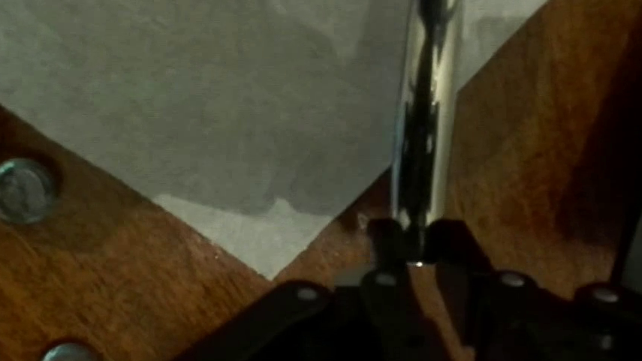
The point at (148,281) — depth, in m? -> 0.176 metres
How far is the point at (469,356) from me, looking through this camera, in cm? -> 21.4 centimetres
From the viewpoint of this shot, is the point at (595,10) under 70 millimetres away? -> nope
